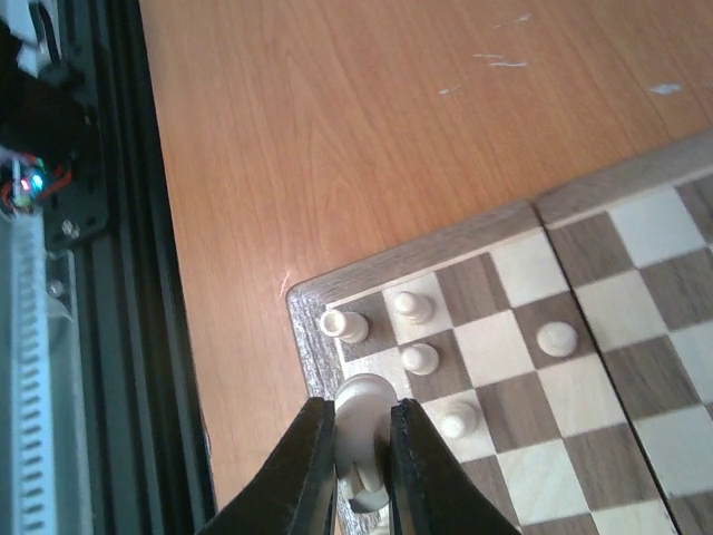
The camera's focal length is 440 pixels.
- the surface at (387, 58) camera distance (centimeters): 29.5
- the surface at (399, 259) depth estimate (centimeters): 23.5
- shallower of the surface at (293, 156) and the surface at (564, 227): surface at (564, 227)
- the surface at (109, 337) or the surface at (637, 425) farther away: surface at (109, 337)
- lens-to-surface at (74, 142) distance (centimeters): 35.8
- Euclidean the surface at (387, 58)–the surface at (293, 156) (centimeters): 9.2
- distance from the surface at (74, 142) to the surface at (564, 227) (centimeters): 37.6
